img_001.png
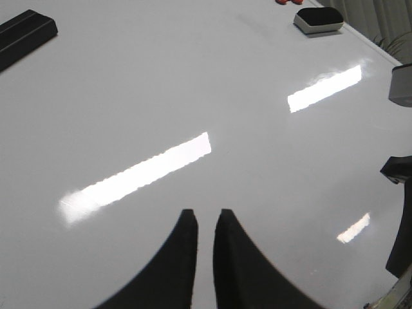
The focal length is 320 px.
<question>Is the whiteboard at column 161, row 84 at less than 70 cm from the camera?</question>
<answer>yes</answer>
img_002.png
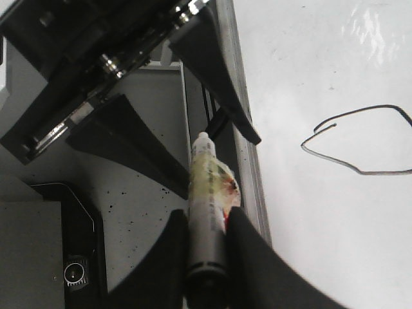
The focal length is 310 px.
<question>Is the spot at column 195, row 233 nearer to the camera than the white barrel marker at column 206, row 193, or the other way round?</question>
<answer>the spot at column 195, row 233</answer>
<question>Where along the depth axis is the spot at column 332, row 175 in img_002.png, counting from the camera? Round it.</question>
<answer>25 cm</answer>
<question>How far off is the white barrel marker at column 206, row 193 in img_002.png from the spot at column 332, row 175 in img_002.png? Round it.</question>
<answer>16 cm</answer>
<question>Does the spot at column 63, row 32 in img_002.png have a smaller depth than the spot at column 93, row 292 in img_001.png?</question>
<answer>yes</answer>
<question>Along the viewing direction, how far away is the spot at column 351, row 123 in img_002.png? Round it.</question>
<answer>24 cm</answer>
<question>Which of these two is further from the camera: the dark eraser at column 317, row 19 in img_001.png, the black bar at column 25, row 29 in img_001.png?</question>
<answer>the dark eraser</answer>
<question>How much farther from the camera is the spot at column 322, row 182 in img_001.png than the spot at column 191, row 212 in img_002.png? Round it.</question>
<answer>32 cm</answer>
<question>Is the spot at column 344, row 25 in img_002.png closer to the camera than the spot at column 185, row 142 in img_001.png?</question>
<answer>yes</answer>
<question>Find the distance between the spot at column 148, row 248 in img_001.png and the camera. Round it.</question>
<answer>33 cm</answer>
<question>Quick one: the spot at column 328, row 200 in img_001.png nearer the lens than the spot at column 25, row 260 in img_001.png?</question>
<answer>no</answer>
